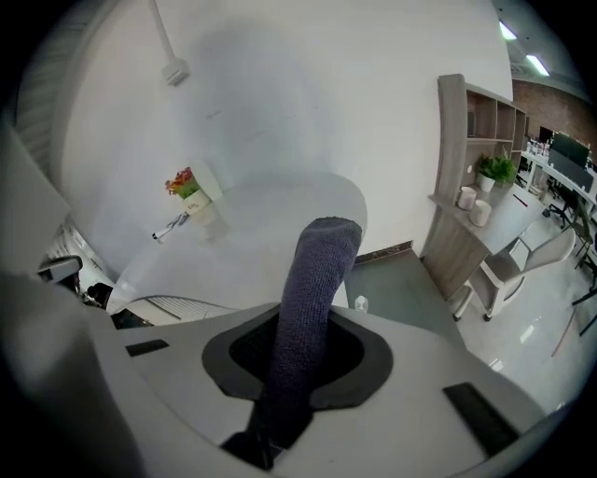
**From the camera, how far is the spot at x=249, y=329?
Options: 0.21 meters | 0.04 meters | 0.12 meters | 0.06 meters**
0.06 meters

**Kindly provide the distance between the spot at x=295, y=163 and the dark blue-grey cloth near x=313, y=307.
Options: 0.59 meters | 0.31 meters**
0.59 meters

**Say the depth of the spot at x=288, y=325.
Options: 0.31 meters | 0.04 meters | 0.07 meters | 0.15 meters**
0.07 meters

